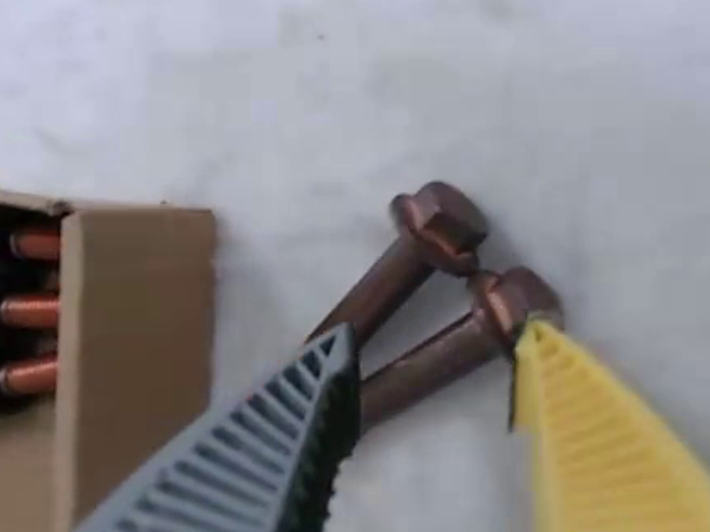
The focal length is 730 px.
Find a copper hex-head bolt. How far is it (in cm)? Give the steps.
Position in the image: (443, 227)
Opposite edges: (373, 335), (461, 192)
Apparent size = √((461 - 373)² + (335 - 192)²) = 168 px
Actual size ≈ 3.5 cm
Depth = focal length · actual size / apparent size = 730 · 3.5 / 168 = 15.2 cm
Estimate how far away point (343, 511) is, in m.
0.168
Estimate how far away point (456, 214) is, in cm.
14.0
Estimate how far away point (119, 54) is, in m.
0.187
